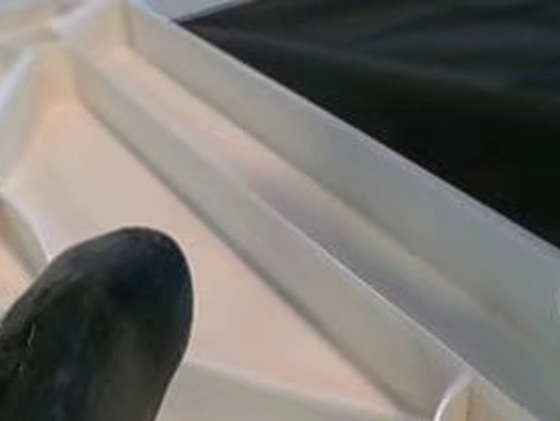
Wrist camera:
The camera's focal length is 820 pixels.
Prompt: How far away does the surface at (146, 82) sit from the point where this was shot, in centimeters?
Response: 38.8 cm

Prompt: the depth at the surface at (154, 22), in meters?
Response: 0.420 m

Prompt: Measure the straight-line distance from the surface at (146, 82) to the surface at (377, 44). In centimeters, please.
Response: 15.1 cm

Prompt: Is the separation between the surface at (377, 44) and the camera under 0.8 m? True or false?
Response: true

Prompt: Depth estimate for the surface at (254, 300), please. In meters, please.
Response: 0.245 m

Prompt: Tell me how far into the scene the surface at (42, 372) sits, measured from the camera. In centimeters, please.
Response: 6.7 cm

